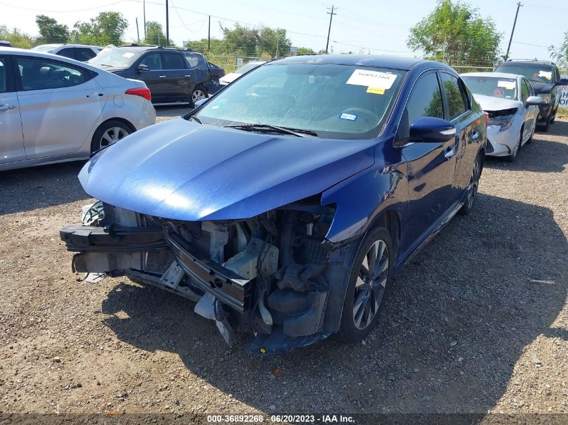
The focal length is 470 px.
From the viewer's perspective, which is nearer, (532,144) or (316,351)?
(316,351)

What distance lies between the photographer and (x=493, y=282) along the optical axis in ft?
13.3

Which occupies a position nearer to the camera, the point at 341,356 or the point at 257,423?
the point at 257,423

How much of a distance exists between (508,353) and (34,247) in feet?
12.9

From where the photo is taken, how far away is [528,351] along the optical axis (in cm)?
311

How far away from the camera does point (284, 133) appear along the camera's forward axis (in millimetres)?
3168

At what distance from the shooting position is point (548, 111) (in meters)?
12.9

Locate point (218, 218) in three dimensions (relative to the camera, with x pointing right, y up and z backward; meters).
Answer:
(-0.32, -0.03, -2.30)

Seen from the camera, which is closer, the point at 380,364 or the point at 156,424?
the point at 156,424

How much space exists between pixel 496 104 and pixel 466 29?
23.3 meters

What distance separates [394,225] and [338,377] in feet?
3.58

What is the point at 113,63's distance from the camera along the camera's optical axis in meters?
12.0

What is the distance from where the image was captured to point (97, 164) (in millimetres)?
3096

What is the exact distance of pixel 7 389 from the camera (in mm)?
2539

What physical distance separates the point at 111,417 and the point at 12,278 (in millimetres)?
1873

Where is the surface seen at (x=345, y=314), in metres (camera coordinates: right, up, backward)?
(0.36, -0.59, -2.73)

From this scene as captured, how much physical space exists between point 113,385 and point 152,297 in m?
0.92

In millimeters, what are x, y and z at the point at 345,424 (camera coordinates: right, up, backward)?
(316, -1096, -2418)

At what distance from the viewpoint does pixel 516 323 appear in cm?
343

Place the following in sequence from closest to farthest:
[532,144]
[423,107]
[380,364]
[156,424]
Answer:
[156,424] < [380,364] < [423,107] < [532,144]

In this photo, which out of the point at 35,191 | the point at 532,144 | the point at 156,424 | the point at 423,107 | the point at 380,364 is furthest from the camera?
the point at 532,144

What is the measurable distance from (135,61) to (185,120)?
30.4ft

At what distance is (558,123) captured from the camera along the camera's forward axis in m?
15.6
